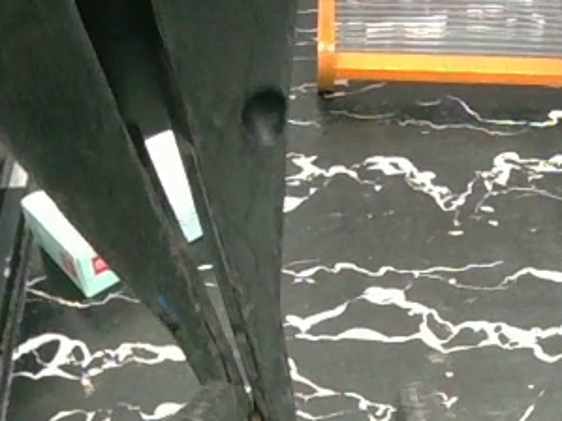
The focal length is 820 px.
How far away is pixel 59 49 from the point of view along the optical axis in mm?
117

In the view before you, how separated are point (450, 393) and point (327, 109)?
0.231 m

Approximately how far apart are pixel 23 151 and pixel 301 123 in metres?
0.412

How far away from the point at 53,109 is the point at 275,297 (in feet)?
0.174

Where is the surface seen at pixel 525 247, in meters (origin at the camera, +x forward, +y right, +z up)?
(0.444, 0.136, -0.020)

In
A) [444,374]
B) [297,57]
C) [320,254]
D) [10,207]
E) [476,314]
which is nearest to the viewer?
[444,374]

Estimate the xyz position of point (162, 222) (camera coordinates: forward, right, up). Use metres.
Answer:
(0.141, -0.020, -0.002)

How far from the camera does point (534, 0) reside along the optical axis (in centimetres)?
61.9

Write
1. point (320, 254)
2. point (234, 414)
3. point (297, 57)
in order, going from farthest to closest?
1. point (297, 57)
2. point (320, 254)
3. point (234, 414)

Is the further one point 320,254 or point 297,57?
point 297,57

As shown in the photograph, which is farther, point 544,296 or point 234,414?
point 544,296

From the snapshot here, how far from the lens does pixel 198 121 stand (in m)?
0.132

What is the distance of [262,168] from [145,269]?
2.7 centimetres

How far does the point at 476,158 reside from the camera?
50.2 centimetres

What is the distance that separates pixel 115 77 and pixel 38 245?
13.54 inches

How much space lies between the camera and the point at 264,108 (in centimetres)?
13.4

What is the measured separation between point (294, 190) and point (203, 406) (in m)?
0.360

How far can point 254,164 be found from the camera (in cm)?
13.9

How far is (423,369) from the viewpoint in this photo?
1.264ft

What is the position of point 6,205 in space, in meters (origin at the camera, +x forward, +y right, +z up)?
(0.473, -0.152, 0.001)

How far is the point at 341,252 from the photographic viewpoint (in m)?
0.445

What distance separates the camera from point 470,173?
490 millimetres

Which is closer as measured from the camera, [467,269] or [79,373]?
[79,373]
